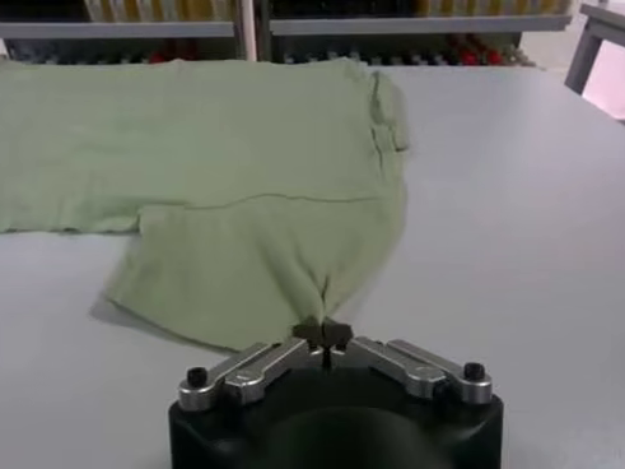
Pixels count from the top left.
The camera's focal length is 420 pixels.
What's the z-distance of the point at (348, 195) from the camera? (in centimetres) 34.5 centimetres
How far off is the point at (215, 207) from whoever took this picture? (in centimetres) 33.0 centimetres
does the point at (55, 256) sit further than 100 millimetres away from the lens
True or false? true
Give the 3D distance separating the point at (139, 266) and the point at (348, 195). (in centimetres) 16.8 centimetres
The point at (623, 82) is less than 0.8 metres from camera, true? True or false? false
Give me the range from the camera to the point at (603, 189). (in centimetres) 36.0 centimetres
